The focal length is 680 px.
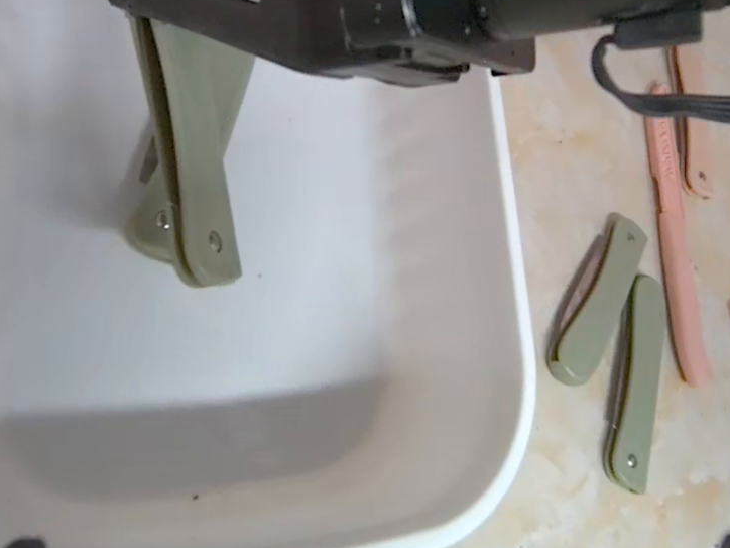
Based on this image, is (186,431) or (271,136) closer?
(186,431)

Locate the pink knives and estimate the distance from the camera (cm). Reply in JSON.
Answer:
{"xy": [679, 259], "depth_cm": 37.3}

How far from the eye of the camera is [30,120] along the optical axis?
0.212 m

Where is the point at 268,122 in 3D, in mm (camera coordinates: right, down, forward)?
(-37, -55, 258)

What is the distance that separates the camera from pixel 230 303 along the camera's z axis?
23.8cm

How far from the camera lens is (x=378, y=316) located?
267 mm

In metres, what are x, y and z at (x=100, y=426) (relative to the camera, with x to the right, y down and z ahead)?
(-0.079, 0.041, 0.210)

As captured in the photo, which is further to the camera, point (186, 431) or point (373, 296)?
point (373, 296)

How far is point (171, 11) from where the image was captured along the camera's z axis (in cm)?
16.3

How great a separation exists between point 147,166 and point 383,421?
4.69 inches

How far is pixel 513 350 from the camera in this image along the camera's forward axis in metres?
0.219

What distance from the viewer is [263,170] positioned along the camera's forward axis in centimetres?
25.3

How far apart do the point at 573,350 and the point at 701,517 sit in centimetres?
11.0

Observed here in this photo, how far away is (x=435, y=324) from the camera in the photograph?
9.85 inches

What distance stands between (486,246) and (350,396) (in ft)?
0.237

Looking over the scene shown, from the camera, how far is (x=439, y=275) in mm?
249

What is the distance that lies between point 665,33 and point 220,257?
0.136 m

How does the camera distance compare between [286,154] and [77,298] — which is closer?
[77,298]
